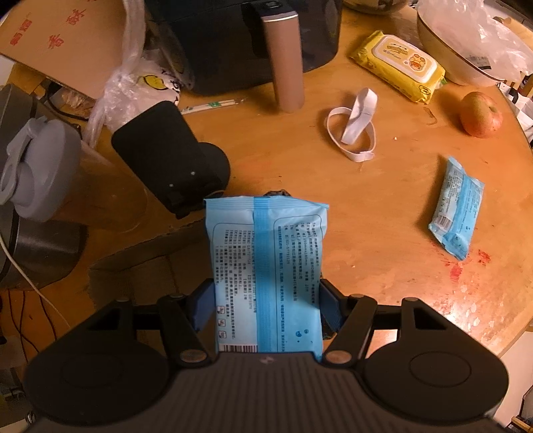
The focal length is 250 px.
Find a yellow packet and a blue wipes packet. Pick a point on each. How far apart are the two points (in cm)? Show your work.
Yellow packet: at (387, 56), depth ≈ 26.5 cm
Blue wipes packet: at (265, 241), depth ≈ 13.4 cm
Difference in the image plane ≈ 31.0 cm
Depth difference = 26.5 − 13.4 = 13.1 cm
Total distance = √(difference in the image plane² + depth difference²) = √(31.0² + 13.1²) = 33.7 cm
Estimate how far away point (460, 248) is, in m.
0.237
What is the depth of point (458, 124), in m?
0.277
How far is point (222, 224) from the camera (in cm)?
13.7
